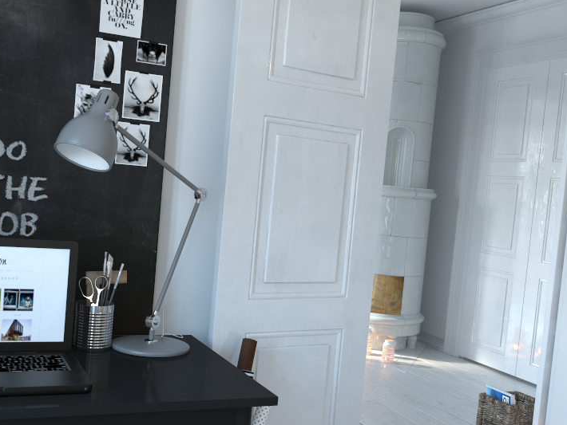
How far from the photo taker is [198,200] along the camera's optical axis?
7.19ft

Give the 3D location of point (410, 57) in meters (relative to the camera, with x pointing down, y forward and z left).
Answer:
(-1.23, 5.70, -1.00)

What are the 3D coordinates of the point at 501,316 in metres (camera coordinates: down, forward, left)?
(0.79, 5.44, -1.64)

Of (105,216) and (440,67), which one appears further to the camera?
(440,67)

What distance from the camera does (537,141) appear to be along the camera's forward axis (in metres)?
5.24

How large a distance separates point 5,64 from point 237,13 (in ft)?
2.37

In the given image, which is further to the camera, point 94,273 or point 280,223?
point 280,223

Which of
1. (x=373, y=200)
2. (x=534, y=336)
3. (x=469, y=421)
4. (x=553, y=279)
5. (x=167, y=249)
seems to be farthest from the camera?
(x=534, y=336)

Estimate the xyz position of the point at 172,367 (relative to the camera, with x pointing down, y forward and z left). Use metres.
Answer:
(0.41, 1.86, 0.29)

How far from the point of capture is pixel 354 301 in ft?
8.49

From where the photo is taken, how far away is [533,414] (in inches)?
140

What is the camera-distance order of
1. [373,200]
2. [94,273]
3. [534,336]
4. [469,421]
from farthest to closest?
[534,336] > [469,421] > [373,200] > [94,273]

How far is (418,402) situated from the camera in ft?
14.5

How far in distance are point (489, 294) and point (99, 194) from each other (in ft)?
13.4

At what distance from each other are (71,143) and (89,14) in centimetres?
64

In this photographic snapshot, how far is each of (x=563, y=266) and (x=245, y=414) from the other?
232 cm

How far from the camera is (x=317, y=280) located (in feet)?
8.14

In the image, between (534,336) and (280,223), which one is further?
(534,336)

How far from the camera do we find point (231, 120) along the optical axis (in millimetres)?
2231

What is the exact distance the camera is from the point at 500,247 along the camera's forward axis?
5.50 m

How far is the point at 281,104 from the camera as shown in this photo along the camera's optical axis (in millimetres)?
2334

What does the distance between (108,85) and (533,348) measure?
401 centimetres

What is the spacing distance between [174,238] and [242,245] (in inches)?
9.6
